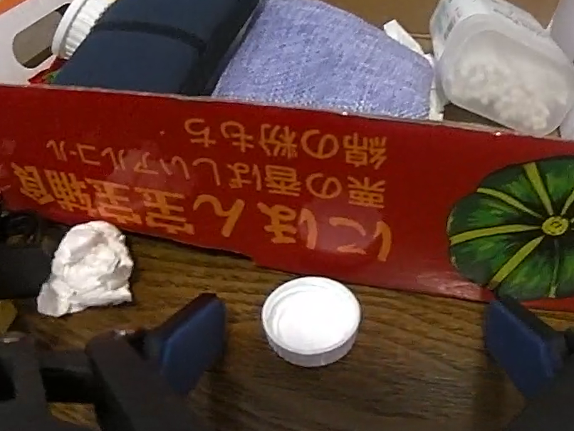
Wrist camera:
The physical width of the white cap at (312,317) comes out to 3cm.
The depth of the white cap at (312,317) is 16cm.
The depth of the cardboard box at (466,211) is 15cm.
